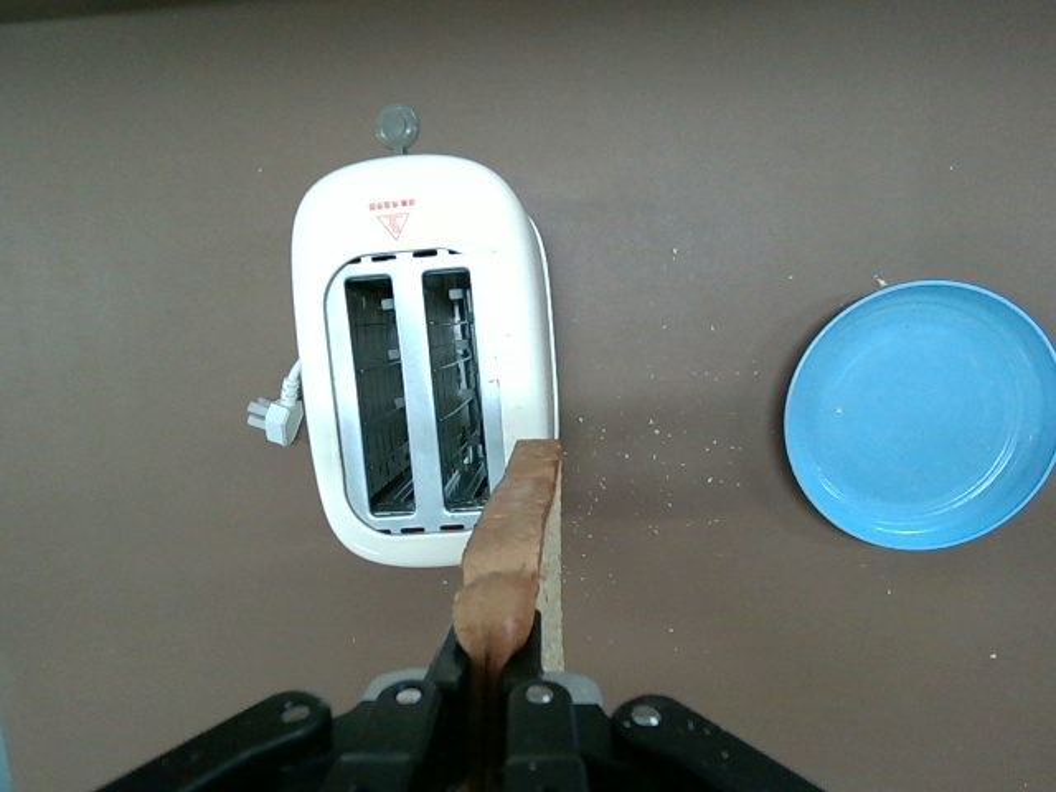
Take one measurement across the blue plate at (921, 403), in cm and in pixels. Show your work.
Real size ≈ 19.8 cm
Edges: (920, 281), (920, 548)
Size in the image = 548 - 281 = 267 px
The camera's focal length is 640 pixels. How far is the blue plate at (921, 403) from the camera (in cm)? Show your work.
Distance from the camera = focal length * real size / size in the image = 640 * 19.8 / 267 = 47.5 cm
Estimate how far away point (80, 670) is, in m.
0.548
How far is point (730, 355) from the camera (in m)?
0.484
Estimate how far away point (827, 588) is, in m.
0.505
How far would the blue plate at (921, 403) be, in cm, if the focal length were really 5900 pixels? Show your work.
Distance from the camera = focal length * real size / size in the image = 5900 * 19.8 / 267 = 437.5 cm
